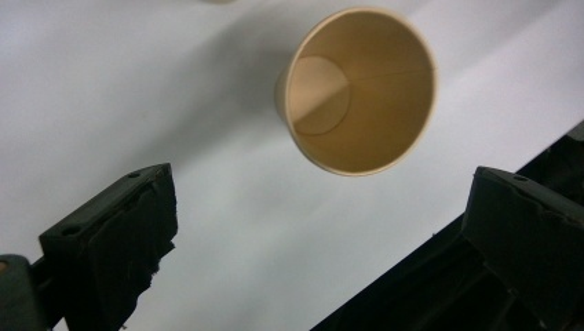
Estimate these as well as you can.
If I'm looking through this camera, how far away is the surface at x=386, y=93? Approximately 0.172m.
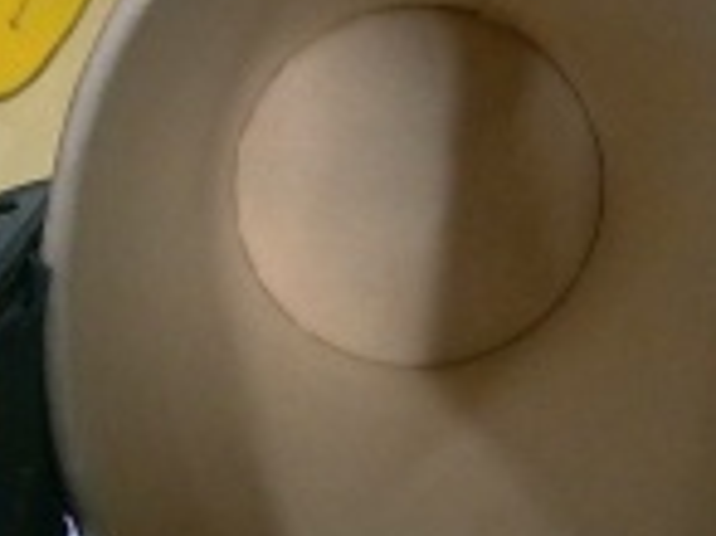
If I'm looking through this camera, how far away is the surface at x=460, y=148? Approximately 0.134m.
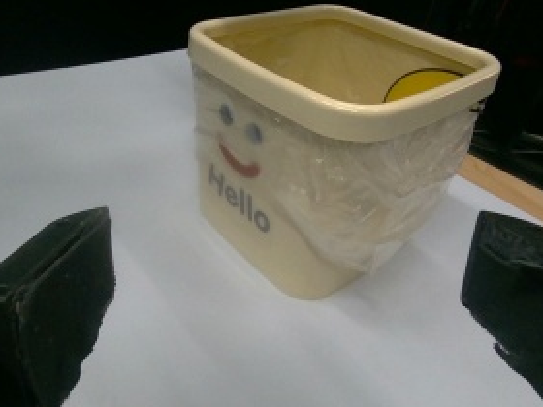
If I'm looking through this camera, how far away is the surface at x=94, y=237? Approximately 0.080m.
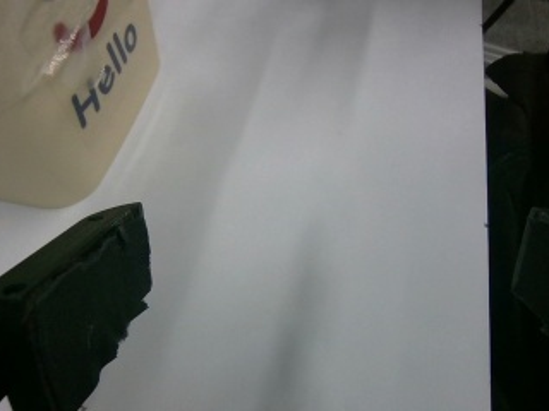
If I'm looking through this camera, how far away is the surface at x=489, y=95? Approximately 0.276m.
